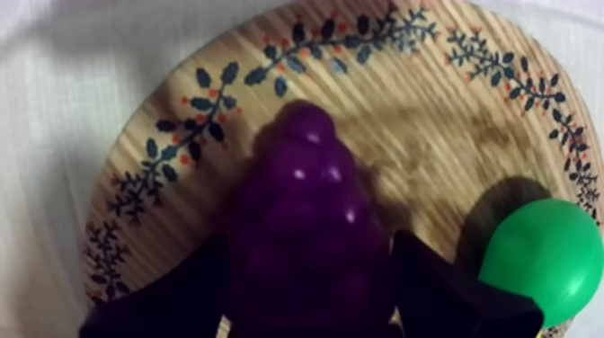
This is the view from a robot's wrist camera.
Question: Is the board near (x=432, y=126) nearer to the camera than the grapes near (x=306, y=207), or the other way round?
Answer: the grapes

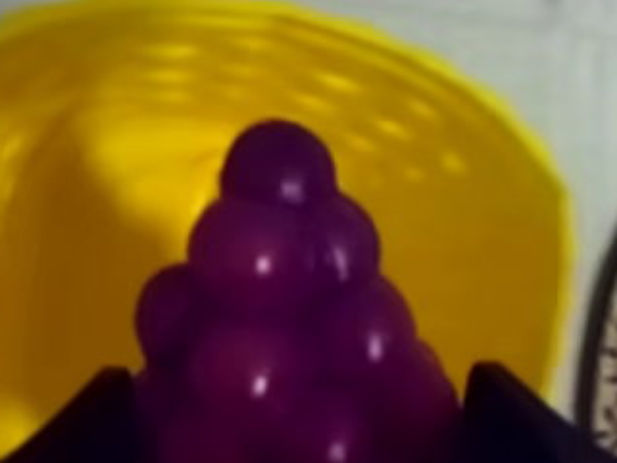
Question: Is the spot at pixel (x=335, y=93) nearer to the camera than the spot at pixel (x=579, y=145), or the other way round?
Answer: the spot at pixel (x=335, y=93)

